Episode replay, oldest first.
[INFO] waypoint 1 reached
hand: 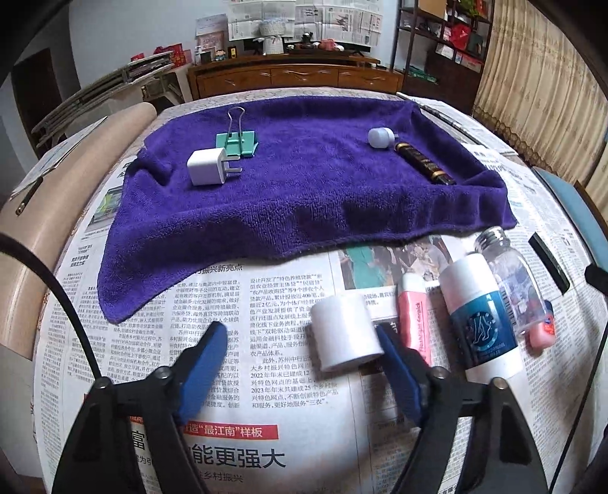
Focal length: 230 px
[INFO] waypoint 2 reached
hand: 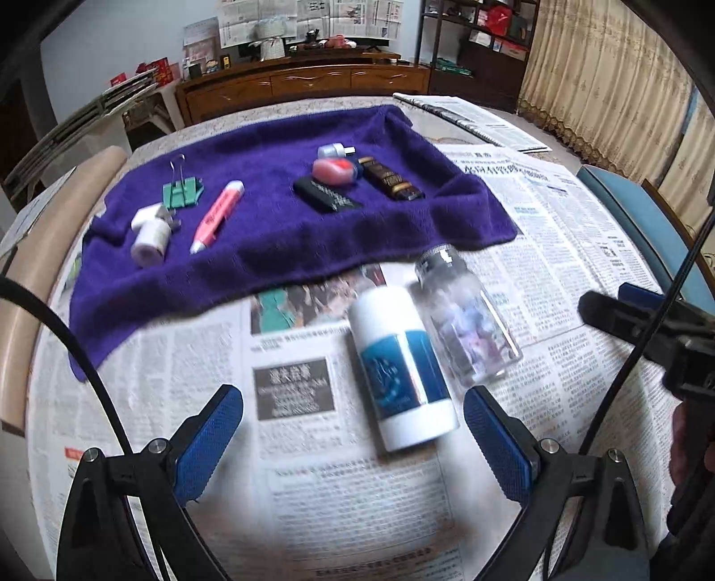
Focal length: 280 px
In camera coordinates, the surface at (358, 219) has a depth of 158 mm.
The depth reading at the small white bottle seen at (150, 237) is 162 mm.
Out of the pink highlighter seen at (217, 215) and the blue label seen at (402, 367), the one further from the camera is the pink highlighter.
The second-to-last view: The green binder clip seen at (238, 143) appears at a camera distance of 205 mm.
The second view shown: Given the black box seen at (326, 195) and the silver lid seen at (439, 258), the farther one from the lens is the black box.
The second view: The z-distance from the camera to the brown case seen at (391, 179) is 219 mm.
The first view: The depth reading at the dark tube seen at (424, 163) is 198 mm.
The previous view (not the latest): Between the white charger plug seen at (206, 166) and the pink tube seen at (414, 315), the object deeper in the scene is the white charger plug.
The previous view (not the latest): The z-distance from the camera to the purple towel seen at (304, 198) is 126 mm.
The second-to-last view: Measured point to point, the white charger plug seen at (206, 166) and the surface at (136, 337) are 138 mm apart.
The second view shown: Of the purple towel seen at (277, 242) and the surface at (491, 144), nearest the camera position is the purple towel seen at (277, 242).
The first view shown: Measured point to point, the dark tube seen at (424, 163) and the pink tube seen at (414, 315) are 168 mm apart.
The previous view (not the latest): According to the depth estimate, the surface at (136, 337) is 115 mm from the camera.
